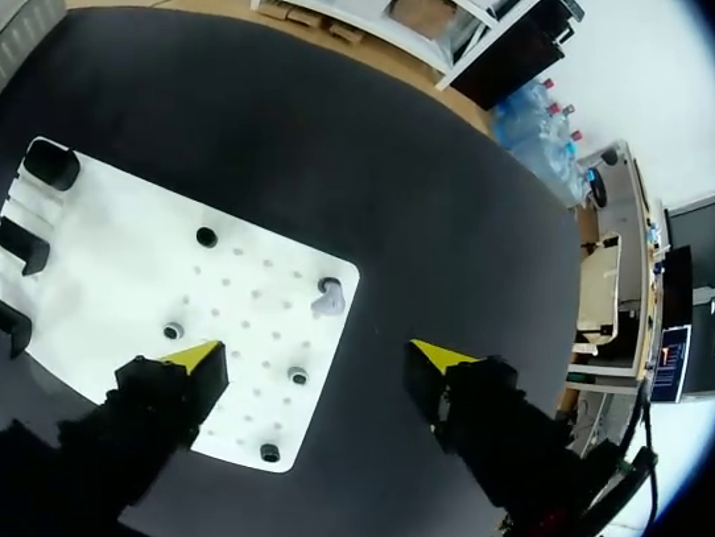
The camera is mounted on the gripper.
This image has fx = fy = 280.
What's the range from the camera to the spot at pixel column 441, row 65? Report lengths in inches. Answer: 44.7in, roughly.
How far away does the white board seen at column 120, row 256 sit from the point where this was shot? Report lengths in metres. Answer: Looks like 0.125m.
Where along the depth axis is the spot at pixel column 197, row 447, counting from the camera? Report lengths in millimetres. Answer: I'd say 134mm.
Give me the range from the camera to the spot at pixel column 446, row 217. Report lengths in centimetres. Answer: Looks like 22.4cm.
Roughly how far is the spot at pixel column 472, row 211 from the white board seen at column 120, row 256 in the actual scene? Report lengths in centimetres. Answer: Straight line: 27.8cm.
